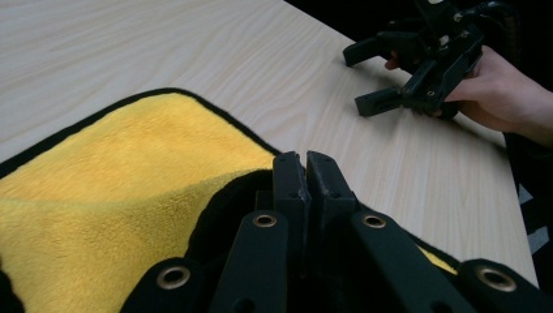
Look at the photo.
- Find the distance between the yellow cloth located at x=131, y=189 and the point at x=55, y=200.
A) 7.6 cm B) 5.3 cm C) 2.5 cm D) 3.6 cm
- D
- Work out whether the point at x=301, y=251 or the yellow cloth located at x=131, y=189 is the more distant one.
A) the point at x=301, y=251 B) the yellow cloth located at x=131, y=189
- B
- Checking: how far is the point at x=338, y=38 from my camera right now?
A) 41.3 cm B) 21.0 cm C) 81.1 cm
- A
- Please determine whether the point at x=55, y=200 is closer to the camera than the point at x=514, y=201.
A) Yes B) No
- A
- Could you work out the distance between the point at x=514, y=201 and the point at x=301, y=251?
A) 17.8 cm B) 31.9 cm
- B
- If I'm looking through this camera, how far away is the point at x=425, y=31?
A) 17.0 cm B) 29.0 cm C) 5.9 cm D) 10.0 cm
- B
